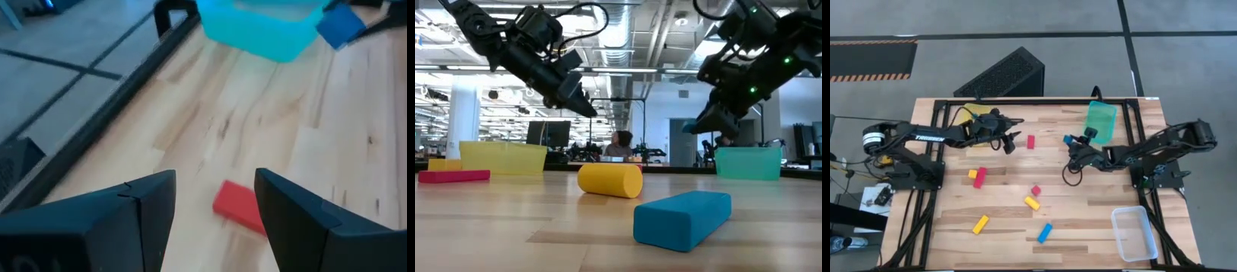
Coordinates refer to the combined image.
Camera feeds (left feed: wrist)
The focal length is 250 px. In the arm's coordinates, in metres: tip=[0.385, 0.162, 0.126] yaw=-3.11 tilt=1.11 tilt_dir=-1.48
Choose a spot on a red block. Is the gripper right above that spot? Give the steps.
Red block: at (239, 205)
Spot straight below the gripper: (223, 268)
Gap right in the picture ≈ 0.018 m
Gap up in the picture ≈ 0.046 m
Picture right, in the arm's axes = (cos(yaw), sin(yaw)) = (cos(-3.11), sin(-3.11)) = (-1.000, -0.032)
Picture up, in the arm's axes = (-sin(yaw), cos(yaw)) = (0.032, -1.000)
Move = gap right × picture right + gap up × picture up = 0.018 × (-1.000, -0.032) + 0.046 × (0.032, -1.000) = (-0.017, -0.047) m
New position = tip + move = (0.385, 0.162) + (-0.017, -0.047) = (0.368, 0.115) m
Distance to move = √((-0.017)² + (-0.047)²) = 0.050 m
Lined up (within 0.02 m)? 0.050 ≥ 0.02, so no
